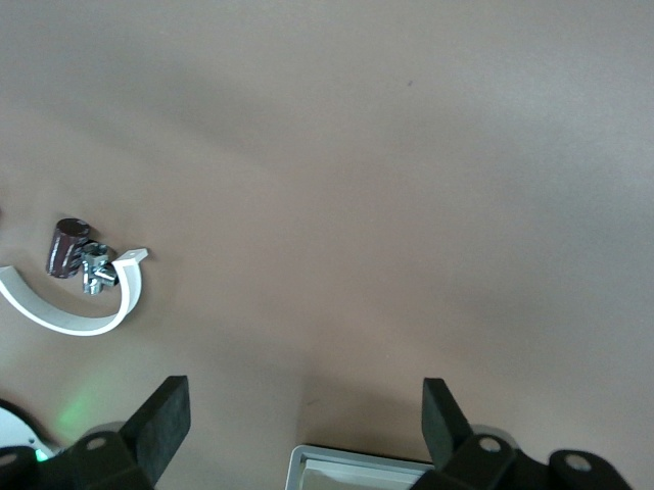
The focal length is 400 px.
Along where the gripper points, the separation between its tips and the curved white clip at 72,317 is 30 cm.
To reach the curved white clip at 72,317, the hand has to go left.
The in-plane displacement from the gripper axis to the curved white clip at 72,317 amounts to 30 cm left and 5 cm down.
